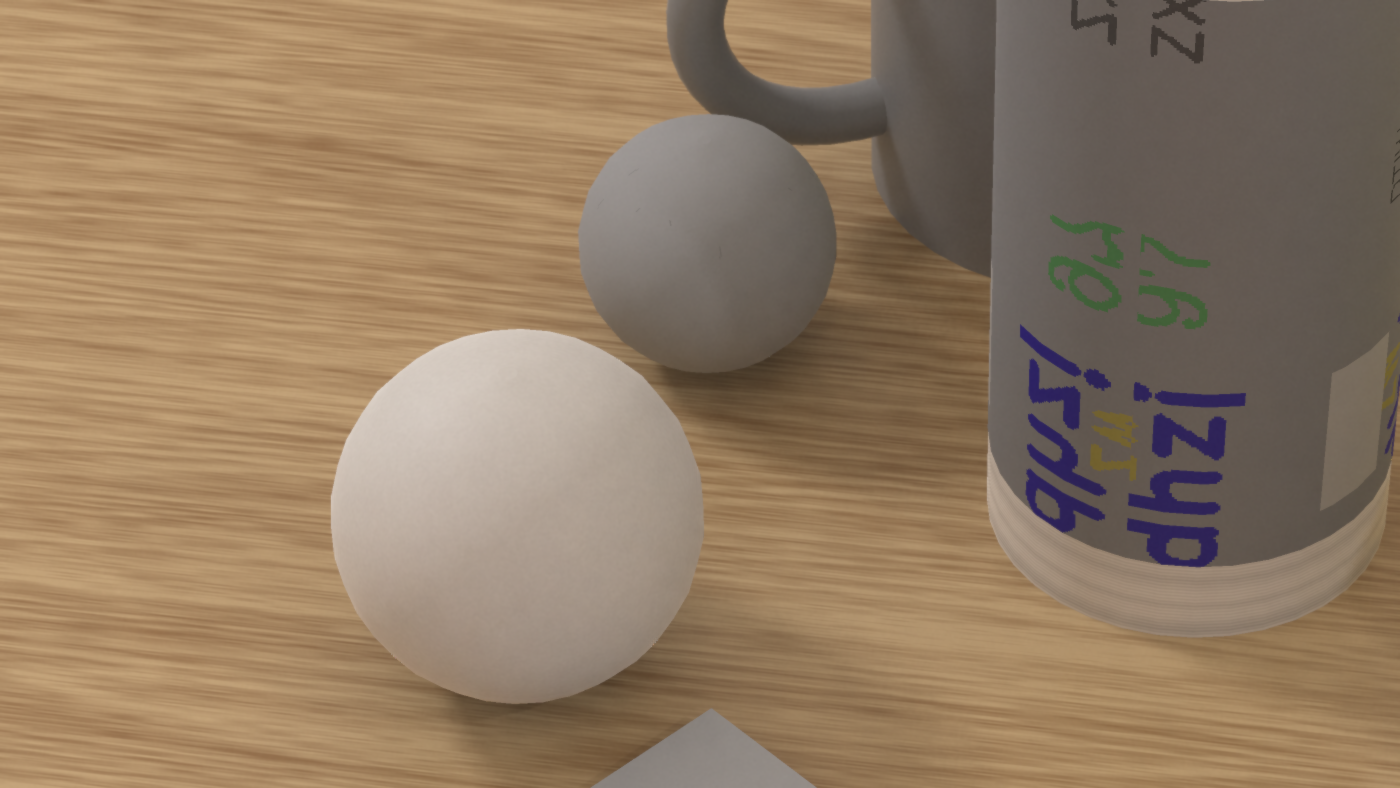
1. What's the depth of the ball at pixel (707, 243) in this frame in millimeters? Roughly is fine. Leave out the unit.
714
2. Estimate the camera's range to pixel (1307, 548). In millimeters, please. Roughly is fine. Leave out the unit.
685
3. I want the depth gap: how far behind pixel (379, 481) is pixel (577, 314) in millimeters? Roughly is fine. Leave out the unit.
101
4. what is distance of pixel (989, 116) to the camera
In millimeters, please. Roughly is fine. Leave out the unit.
738
5. Out of pixel (595, 532) and pixel (494, 101), which one is the farther away?
pixel (494, 101)
6. camera to pixel (1226, 458) distance pls
In millimeters, please. Roughly is fine. Leave out the unit.
667
